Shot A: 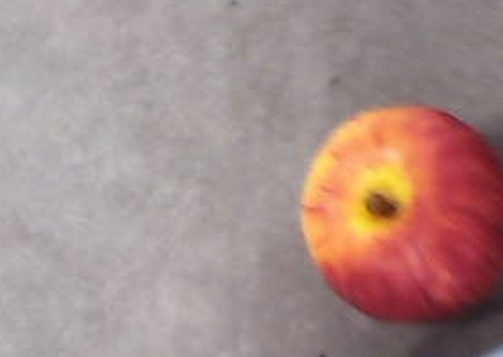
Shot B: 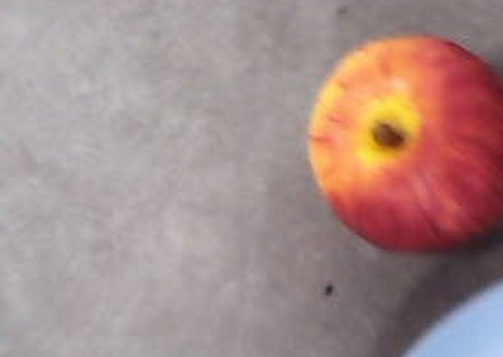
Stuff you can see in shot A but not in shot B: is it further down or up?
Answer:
Up.
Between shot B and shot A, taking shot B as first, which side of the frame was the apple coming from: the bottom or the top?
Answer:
The top.
